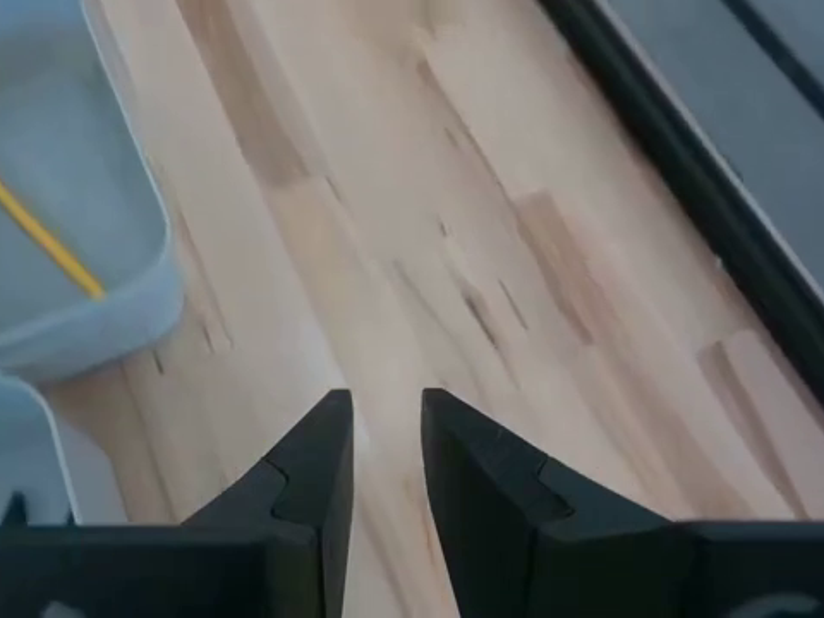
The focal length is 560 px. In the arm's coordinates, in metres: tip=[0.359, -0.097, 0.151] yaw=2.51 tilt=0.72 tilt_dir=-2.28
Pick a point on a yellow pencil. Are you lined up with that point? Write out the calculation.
Yellow pencil: pixel (54, 248)
Spot straight below the gripper: (330, 475)
Gap right in the image: about -0.144 m
Gap up in the image: about 0.111 m
Image right, in the arm's axes = (cos(yaw), sin(yaw)) = (cos(2.51), sin(2.51)) = (-0.807, 0.590)
Image up, in the arm's axes = (-sin(yaw), cos(yaw)) = (-0.590, -0.807)
Move = gap right * image right + gap up * image up = -0.144 * (-0.807, 0.590) + 0.111 * (-0.590, -0.807) = (0.051, -0.175) m
New position = tip + move = (0.359, -0.097) + (0.051, -0.175) = (0.410, -0.272) m
Distance to move = sqrt(0.051^2 + (-0.175)^2) = 0.182 m
Lined up (within 0.02 m)? 0.182 >= 0.02, so no
